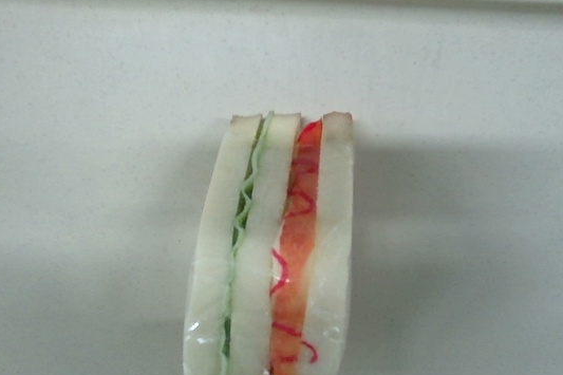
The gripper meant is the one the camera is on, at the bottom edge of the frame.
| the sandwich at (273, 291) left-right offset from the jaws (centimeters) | right: 0.5 |
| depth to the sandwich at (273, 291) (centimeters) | 11.9 |
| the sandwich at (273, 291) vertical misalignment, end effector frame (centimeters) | up: 4.5 |
